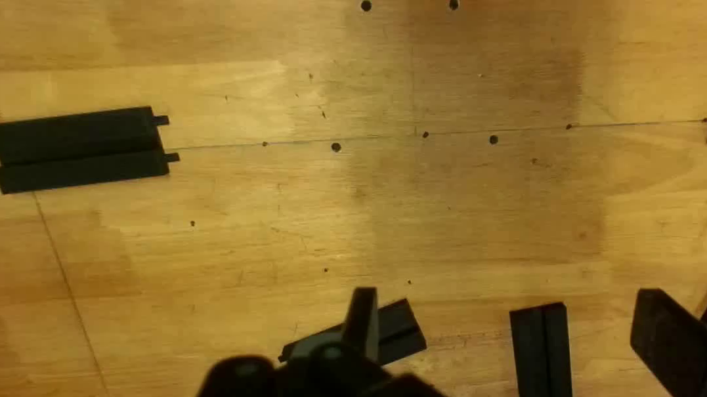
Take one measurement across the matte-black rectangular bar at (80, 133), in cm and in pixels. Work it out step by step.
Real size: about 4.0 cm
Endpoints: (79, 114), (83, 157)
Size in pixels = sqrt((83 - 79)^2 + (157 - 114)^2) = 43 px
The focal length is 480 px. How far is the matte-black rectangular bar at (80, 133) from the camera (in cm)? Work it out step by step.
Depth = focal length * real size / size in pixels = 480 * 4.0 / 43 = 44.7 cm
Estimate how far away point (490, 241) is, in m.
0.53
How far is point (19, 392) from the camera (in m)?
0.55
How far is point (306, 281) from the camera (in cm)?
53.0
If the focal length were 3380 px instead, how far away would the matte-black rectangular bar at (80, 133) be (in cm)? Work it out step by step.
Depth = focal length * real size / size in pixels = 3380 * 4.0 / 43 = 314.4 cm
